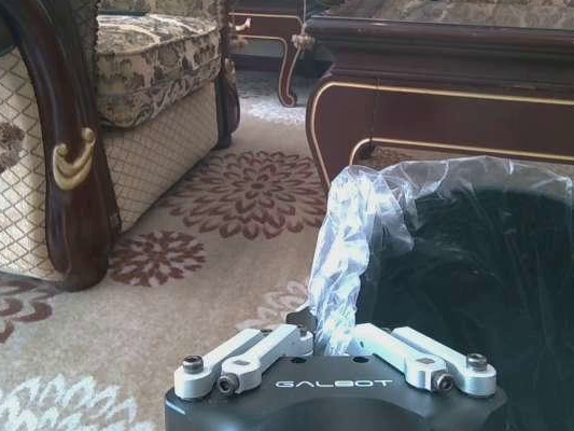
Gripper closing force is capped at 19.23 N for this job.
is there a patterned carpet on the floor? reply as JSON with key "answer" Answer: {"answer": "yes"}
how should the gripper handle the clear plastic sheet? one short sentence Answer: Pinch a gathered fold gently and lift slowly so the thin film doesn't tear.
I'm trying to figure out if the spot at pixel (88, 136) or the spot at pixel (318, 26) is closer to the camera. Which? Answer: Between the spot at pixel (88, 136) and the spot at pixel (318, 26), the one closer to the camera is the spot at pixel (318, 26).
The spot at pixel (103, 227) or the spot at pixel (465, 24): which one is farther away from the camera? Answer: Measured from the camera, the farther of the spot at pixel (103, 227) and the spot at pixel (465, 24) is the spot at pixel (103, 227).
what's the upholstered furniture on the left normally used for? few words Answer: sitting on
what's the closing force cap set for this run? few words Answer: 19.23 N
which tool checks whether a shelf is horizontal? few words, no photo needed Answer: a spirit level
